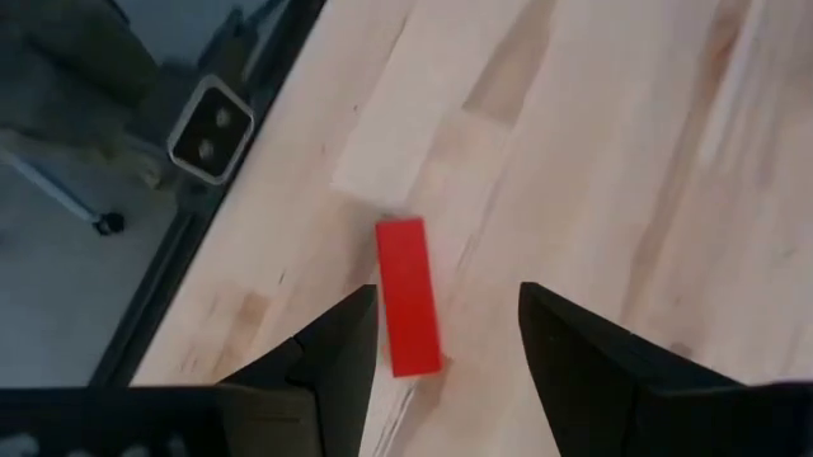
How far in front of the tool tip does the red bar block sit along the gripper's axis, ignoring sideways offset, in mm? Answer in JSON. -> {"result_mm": 84}
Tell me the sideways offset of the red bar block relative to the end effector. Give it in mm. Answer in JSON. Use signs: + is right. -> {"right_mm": -13}
